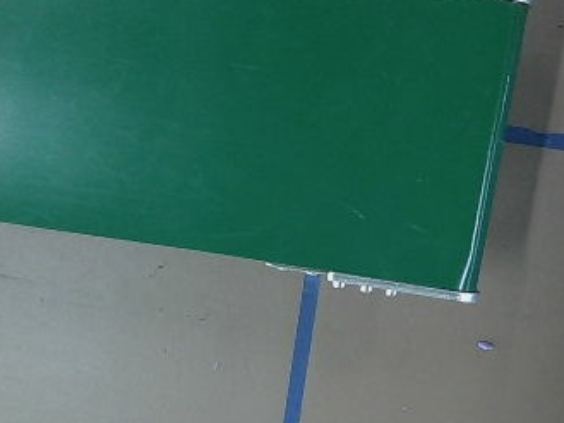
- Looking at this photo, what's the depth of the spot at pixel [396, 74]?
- around 15.7 in
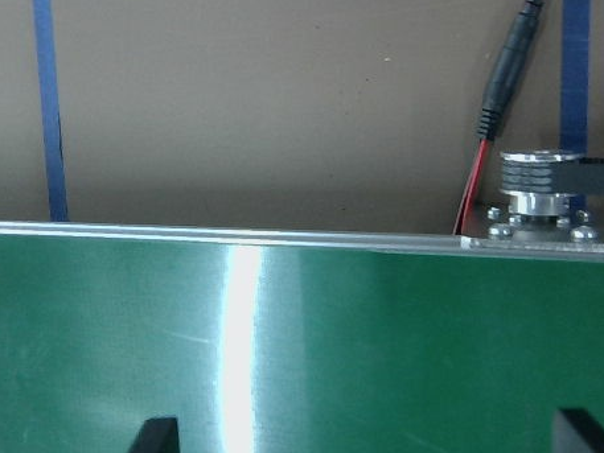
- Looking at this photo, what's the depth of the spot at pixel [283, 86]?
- around 10.6 in
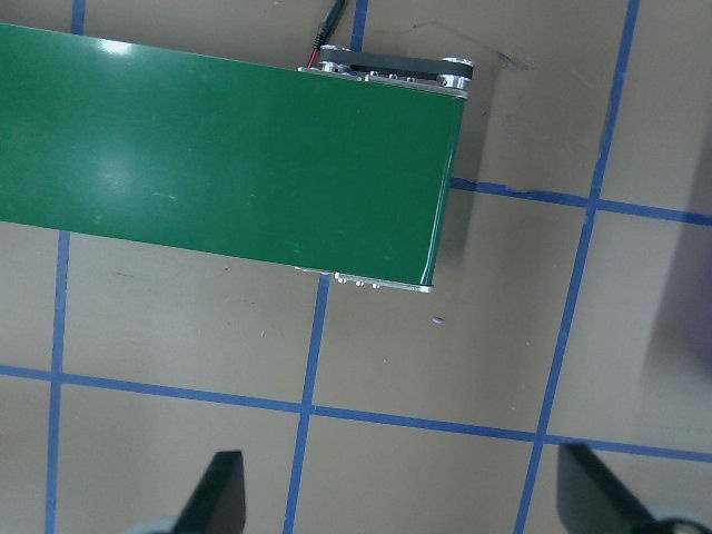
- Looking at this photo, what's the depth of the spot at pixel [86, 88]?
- around 15.3 in
